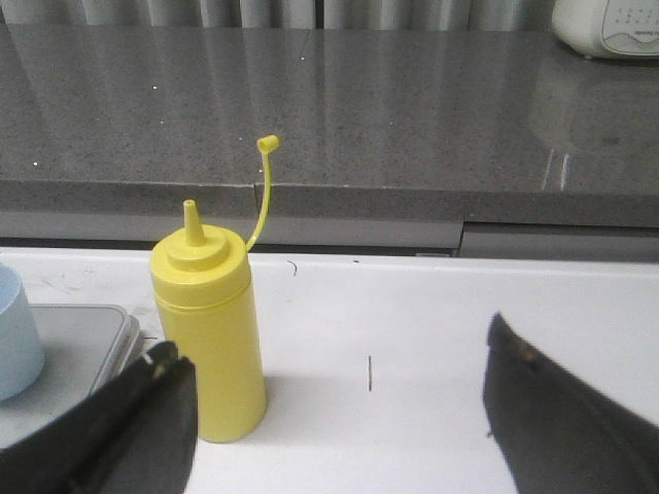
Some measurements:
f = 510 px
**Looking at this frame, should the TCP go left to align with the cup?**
yes

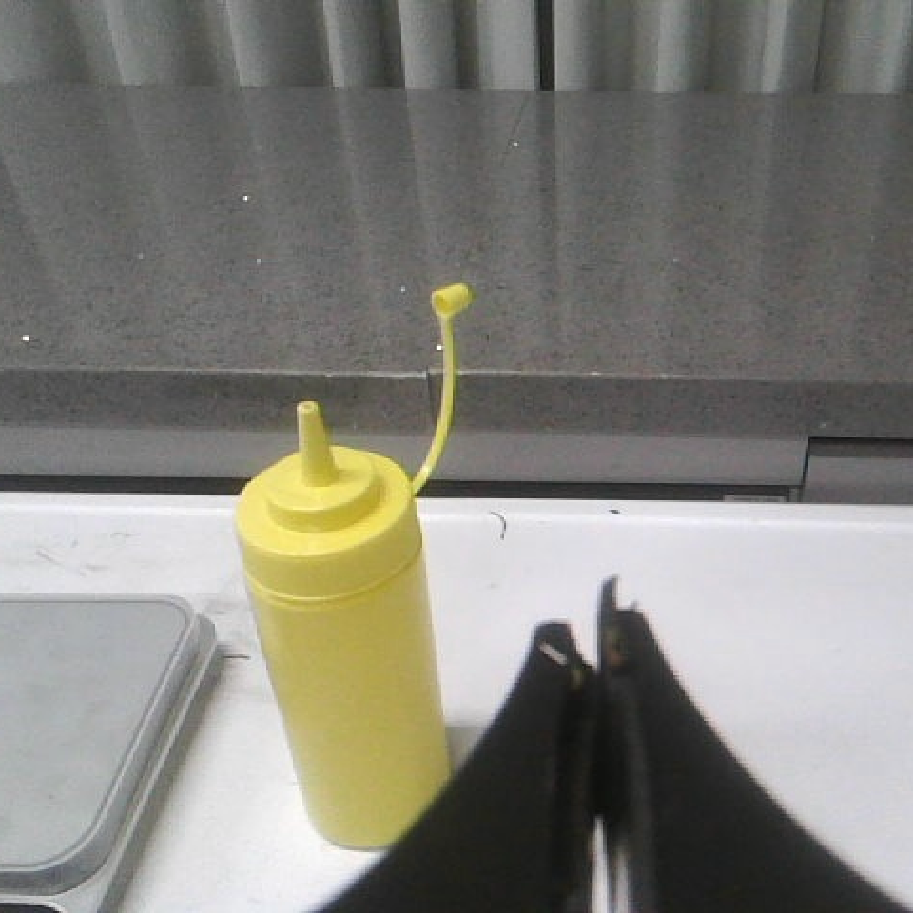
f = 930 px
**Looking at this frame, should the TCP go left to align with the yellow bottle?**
yes

